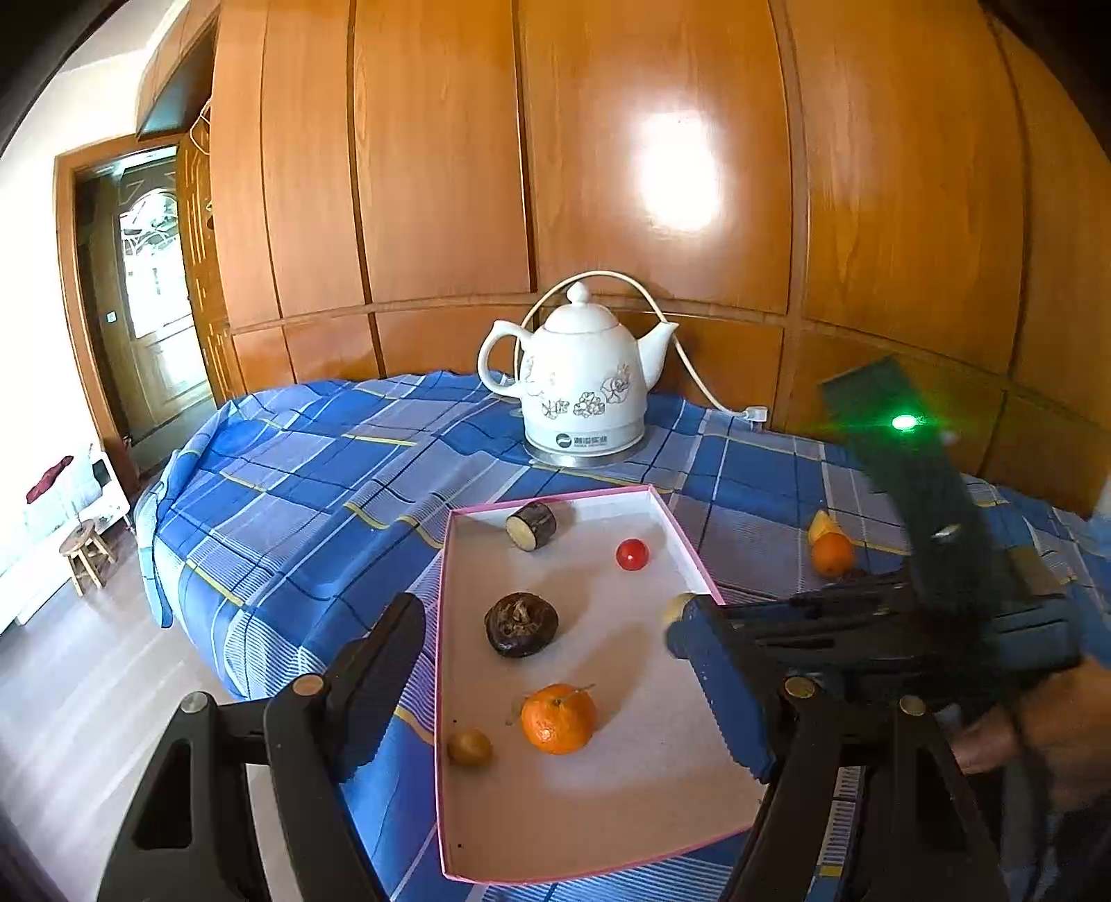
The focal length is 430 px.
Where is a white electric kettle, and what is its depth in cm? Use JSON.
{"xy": [584, 383], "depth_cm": 43.5}
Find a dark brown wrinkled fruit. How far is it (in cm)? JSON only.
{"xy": [522, 622], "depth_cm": 26.8}
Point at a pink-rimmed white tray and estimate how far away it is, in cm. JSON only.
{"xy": [657, 787], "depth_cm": 18.6}
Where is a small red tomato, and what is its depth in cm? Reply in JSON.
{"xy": [634, 556], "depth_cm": 32.4}
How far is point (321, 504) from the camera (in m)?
0.45
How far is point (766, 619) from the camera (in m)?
0.18
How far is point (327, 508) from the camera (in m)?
0.45
